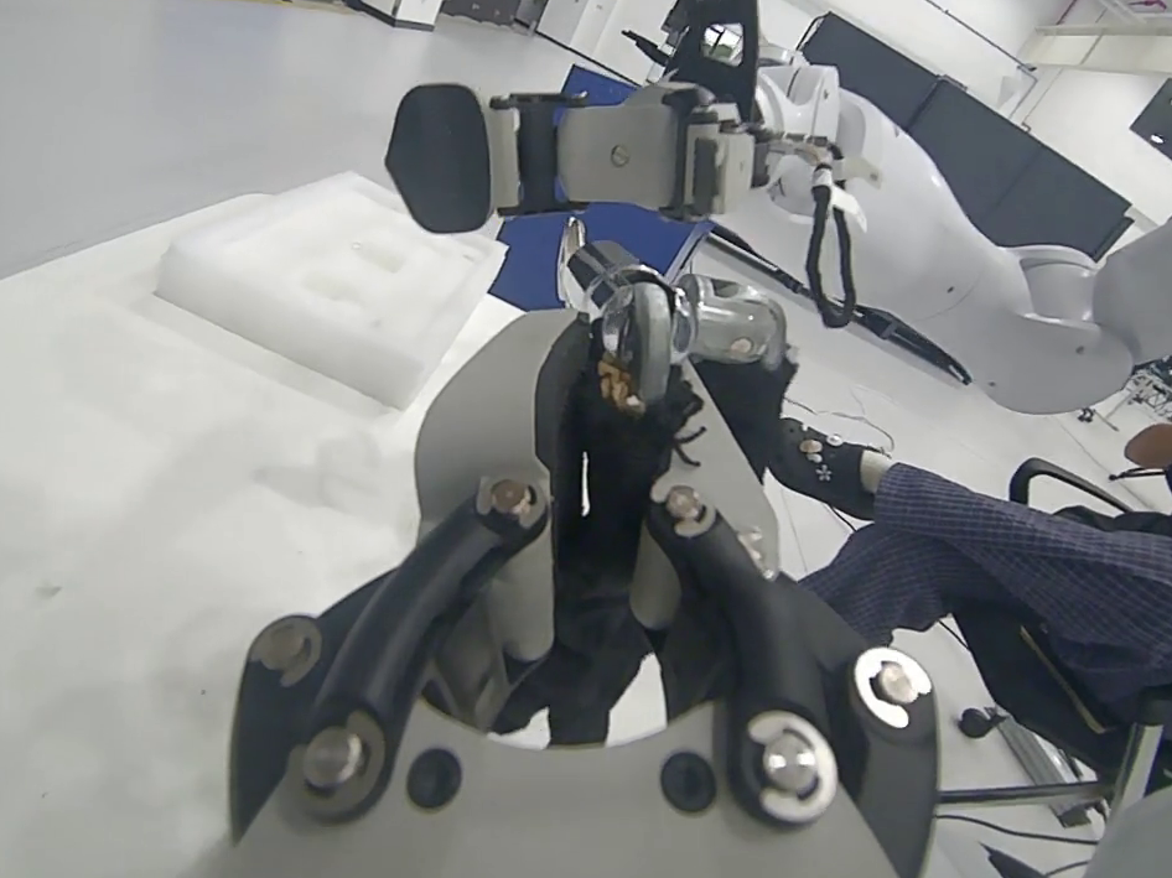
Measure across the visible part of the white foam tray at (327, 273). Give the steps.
Physical span ≈ 20.4 cm
Edge pixels: (226, 220), (459, 332)
Span in the image = sqrt((459 - 226)^2 + (332 - 220)^2) = 259 px
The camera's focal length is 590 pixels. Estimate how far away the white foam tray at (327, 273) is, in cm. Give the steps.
Distance = focal length * physical span / span in the image = 590 * 20.4 / 259 = 46.5 cm
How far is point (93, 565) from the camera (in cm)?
25.8
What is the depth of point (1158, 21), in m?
5.421
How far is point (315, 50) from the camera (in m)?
3.847
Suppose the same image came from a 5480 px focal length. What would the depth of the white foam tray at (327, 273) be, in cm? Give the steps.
Distance = focal length * physical span / span in the image = 5480 * 20.4 / 259 = 431.6 cm
